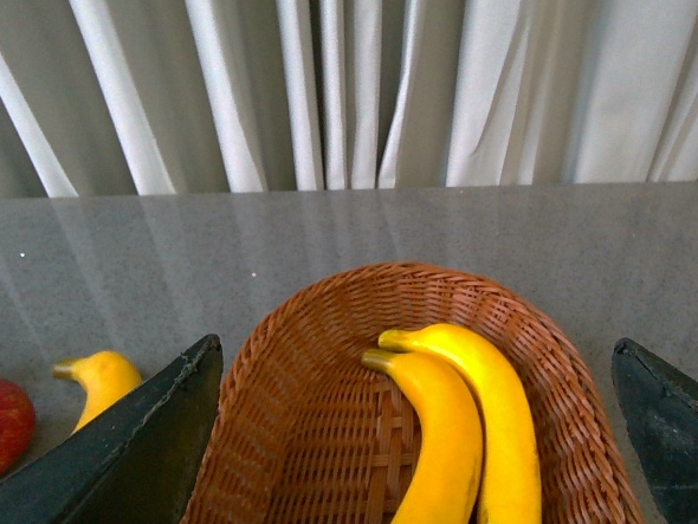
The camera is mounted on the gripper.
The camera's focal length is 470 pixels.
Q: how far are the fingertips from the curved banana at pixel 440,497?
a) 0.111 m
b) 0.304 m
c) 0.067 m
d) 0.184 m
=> d) 0.184 m
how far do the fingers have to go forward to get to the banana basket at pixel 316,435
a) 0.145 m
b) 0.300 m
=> a) 0.145 m
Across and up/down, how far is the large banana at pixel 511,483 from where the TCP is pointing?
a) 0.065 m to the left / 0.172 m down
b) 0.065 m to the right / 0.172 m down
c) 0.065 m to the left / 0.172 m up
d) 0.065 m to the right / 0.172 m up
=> b) 0.065 m to the right / 0.172 m down
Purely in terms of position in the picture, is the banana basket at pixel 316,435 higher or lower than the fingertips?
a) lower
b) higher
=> a) lower
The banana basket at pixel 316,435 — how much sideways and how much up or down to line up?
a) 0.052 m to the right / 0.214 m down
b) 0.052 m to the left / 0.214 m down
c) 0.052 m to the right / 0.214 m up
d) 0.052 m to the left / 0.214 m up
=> b) 0.052 m to the left / 0.214 m down
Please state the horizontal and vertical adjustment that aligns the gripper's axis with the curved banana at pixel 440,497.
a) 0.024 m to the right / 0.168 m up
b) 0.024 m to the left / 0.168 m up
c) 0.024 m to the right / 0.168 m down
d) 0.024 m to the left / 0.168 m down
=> c) 0.024 m to the right / 0.168 m down
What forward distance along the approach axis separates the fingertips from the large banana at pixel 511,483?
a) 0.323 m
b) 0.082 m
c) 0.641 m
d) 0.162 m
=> b) 0.082 m
